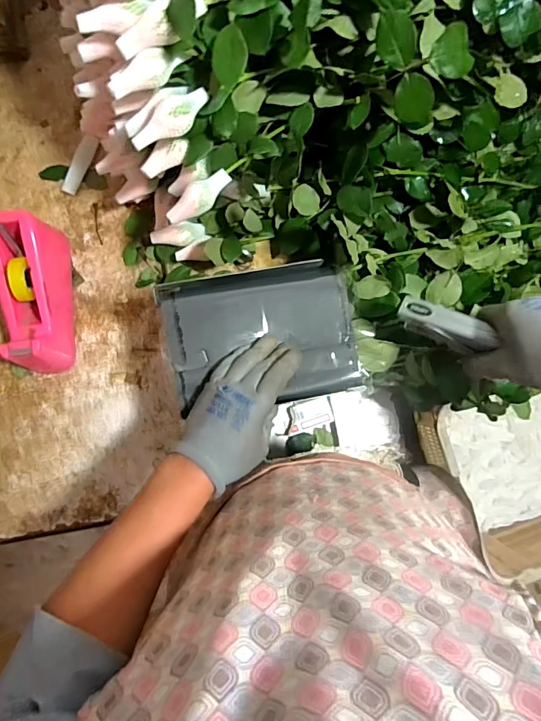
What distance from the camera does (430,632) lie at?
0.766 ft

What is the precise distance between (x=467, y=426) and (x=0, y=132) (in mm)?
1316

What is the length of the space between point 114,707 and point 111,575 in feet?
0.466

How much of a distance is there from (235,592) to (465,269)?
41.8cm

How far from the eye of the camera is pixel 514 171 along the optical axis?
0.656 m

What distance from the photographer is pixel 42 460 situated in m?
0.612

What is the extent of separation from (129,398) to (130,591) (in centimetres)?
29.9

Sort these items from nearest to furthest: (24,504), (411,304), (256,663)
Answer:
(256,663), (411,304), (24,504)

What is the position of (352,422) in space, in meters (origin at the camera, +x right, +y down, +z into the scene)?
(0.115, 0.087, 0.643)

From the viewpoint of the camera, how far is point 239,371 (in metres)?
0.468

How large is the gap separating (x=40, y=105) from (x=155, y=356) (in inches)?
16.35

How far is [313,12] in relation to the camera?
0.385 metres

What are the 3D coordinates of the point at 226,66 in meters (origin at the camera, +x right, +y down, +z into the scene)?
(-0.039, -0.260, 0.379)

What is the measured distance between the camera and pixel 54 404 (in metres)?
0.617

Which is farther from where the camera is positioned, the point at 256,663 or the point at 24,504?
the point at 24,504

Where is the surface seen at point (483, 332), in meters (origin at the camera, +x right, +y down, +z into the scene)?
(0.198, -0.028, 0.420)

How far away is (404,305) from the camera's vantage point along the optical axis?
1.483ft

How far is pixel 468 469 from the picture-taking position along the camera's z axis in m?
1.318

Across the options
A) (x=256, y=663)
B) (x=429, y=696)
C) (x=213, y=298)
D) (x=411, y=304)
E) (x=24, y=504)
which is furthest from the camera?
(x=24, y=504)

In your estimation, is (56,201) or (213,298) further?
(56,201)

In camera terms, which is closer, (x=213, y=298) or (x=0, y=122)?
(x=213, y=298)

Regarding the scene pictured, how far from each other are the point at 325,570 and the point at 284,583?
0.027 meters

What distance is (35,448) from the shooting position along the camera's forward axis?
0.611 meters
